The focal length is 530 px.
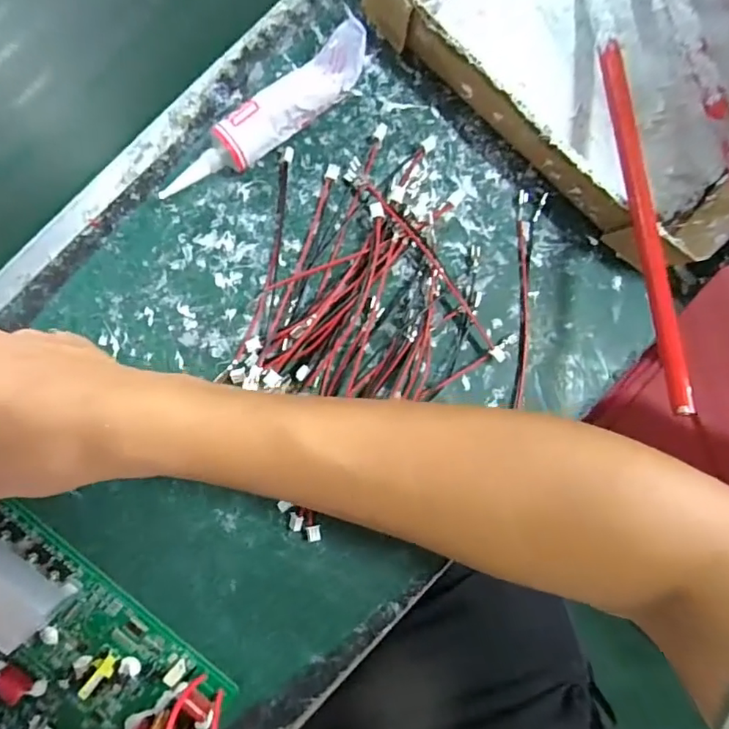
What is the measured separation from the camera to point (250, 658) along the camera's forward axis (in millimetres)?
285

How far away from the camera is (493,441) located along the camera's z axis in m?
0.197

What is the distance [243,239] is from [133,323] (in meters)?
0.076

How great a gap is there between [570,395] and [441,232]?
119 mm

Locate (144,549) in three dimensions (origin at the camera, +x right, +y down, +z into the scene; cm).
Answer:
(-11.9, 10.0, 27.8)

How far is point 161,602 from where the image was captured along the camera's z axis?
0.912 ft

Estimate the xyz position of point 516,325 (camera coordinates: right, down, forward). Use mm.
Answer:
(85, -21, 306)

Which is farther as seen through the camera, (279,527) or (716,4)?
(716,4)

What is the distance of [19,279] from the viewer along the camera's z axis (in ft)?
0.947

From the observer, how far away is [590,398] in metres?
0.308

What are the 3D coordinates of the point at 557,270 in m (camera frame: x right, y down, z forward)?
(0.110, -0.053, 0.313)

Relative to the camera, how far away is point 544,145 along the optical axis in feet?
0.949

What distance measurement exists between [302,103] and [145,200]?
0.327 feet

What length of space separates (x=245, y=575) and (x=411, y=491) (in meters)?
0.140

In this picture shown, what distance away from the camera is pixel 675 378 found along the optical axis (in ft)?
0.807

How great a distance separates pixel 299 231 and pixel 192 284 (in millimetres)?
66

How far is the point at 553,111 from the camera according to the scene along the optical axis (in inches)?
12.34

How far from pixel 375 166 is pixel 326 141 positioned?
0.101 ft

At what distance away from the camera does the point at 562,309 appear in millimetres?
313

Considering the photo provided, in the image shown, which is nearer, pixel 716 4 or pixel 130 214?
pixel 130 214
